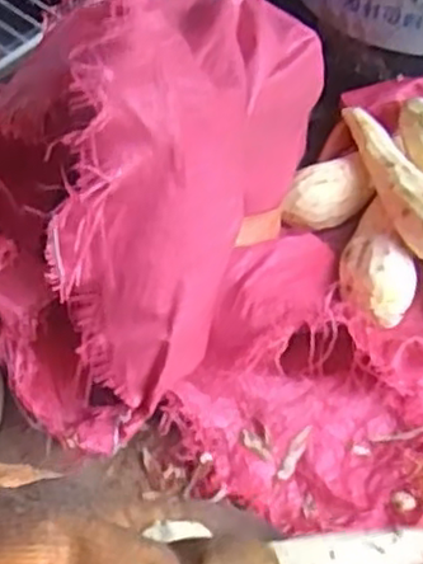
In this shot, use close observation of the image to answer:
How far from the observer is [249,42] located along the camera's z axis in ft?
2.425

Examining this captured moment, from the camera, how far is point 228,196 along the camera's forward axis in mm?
633

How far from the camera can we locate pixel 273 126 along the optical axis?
81.0 cm

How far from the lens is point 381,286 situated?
2.731ft

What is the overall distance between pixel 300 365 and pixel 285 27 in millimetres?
310

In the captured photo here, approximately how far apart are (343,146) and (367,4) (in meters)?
0.161

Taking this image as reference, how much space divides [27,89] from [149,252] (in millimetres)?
179

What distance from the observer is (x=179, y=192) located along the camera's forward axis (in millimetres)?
590

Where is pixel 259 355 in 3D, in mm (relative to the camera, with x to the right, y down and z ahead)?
(38, 58, 697)

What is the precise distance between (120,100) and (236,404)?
35.6 centimetres

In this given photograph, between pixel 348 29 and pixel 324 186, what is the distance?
20.8cm

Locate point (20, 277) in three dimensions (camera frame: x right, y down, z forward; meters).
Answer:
(-0.154, -0.004, 0.685)

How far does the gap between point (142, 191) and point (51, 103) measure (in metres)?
0.106

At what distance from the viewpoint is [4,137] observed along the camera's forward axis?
0.618m

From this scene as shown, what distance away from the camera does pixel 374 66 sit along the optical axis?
100.1 cm

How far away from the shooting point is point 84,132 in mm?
540

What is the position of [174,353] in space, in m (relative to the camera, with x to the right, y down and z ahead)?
(-0.029, 0.056, 0.673)

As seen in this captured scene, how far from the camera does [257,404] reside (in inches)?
31.61
